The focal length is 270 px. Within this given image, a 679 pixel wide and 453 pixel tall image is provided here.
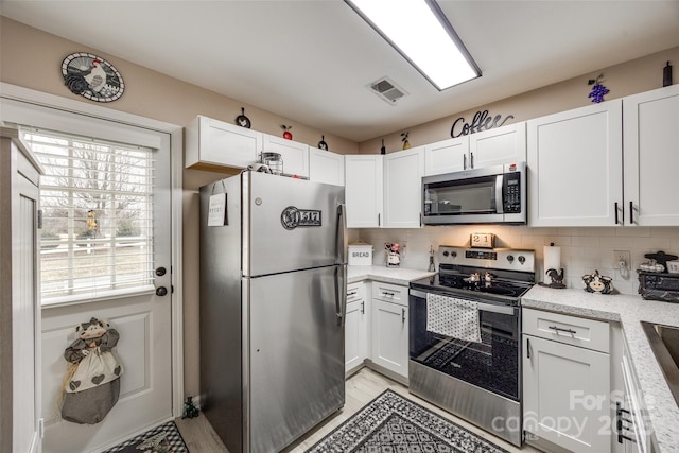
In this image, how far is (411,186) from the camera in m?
2.67

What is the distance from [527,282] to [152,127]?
301cm

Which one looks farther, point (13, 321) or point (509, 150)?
point (509, 150)

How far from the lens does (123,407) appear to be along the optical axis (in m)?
1.78

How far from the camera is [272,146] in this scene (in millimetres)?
2256

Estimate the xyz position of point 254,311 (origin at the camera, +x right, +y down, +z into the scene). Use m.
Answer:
(-0.48, 0.48, 1.54)

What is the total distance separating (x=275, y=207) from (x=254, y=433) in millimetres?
1293

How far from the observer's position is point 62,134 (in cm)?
160

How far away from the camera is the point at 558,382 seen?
161 centimetres

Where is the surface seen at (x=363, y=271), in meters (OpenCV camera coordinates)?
(0.25, 0.46, 2.81)

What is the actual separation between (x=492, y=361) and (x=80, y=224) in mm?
2759

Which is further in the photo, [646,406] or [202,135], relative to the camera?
[202,135]

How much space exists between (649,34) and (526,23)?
77cm

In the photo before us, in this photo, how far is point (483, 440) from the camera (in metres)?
1.77

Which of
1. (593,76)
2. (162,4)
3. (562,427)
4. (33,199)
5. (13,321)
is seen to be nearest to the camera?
(13,321)

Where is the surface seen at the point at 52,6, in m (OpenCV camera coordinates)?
(-1.43, -1.09, 1.36)

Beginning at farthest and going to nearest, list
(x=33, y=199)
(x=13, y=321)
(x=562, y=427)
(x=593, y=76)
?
(x=593, y=76) → (x=562, y=427) → (x=33, y=199) → (x=13, y=321)

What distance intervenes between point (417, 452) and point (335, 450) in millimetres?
506

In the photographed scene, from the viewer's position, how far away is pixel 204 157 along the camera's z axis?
186 centimetres

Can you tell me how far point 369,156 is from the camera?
9.57ft

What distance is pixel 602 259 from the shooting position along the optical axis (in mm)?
1933

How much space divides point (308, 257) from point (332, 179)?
1193 millimetres

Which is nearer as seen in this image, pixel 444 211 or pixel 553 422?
pixel 553 422
